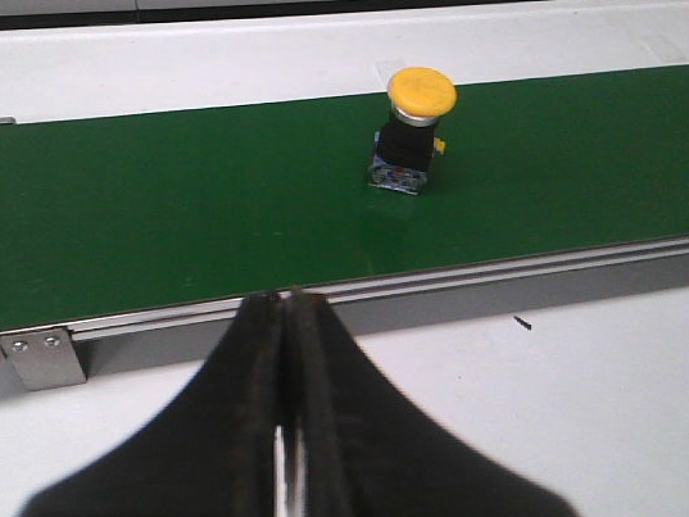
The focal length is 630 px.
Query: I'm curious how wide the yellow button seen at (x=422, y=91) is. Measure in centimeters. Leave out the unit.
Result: 3.6
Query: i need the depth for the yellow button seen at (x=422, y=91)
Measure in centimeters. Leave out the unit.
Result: 34.3
